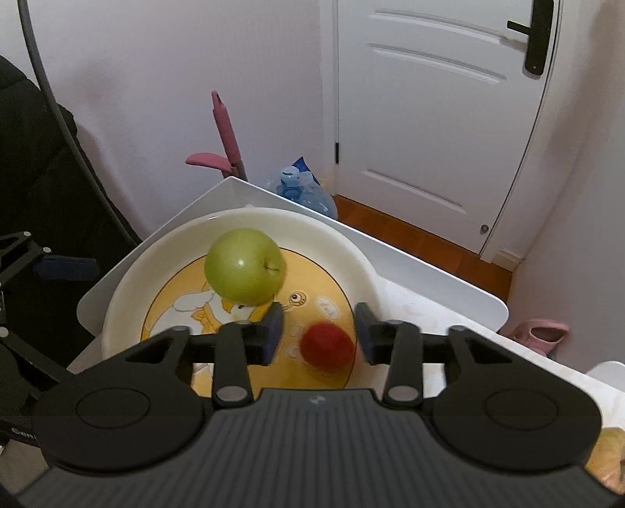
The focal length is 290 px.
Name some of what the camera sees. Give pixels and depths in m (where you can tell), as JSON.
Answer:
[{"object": "white tray", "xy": [429, 270], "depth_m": 0.195}, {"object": "green apple", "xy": [244, 264], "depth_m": 0.180}, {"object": "cream plate", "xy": [128, 280], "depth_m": 0.191}, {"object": "small red fruit", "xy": [327, 346], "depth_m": 0.167}, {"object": "water jug", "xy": [308, 195]}]

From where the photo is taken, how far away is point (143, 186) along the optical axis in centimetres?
64.2

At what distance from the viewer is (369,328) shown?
0.348ft

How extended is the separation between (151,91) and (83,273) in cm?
57.6

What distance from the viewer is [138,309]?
0.20m

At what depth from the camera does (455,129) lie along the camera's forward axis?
0.90 meters

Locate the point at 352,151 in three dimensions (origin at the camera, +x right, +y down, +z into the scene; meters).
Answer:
(0.160, -0.402, 1.240)

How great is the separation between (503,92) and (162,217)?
1109mm

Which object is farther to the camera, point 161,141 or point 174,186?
point 174,186

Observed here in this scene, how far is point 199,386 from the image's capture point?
16.3cm

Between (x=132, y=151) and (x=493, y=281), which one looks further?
(x=493, y=281)

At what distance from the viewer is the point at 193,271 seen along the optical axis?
0.23m

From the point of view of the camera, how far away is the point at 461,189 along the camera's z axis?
1.04 m

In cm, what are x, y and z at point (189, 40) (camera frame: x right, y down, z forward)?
(-31.6, -50.1, 54.7)

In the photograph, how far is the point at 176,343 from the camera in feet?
0.26

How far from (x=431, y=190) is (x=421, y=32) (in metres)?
0.64

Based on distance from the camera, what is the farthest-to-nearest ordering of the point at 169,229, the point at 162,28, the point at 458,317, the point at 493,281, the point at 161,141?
1. the point at 493,281
2. the point at 161,141
3. the point at 162,28
4. the point at 169,229
5. the point at 458,317

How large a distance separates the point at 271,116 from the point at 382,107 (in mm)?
424
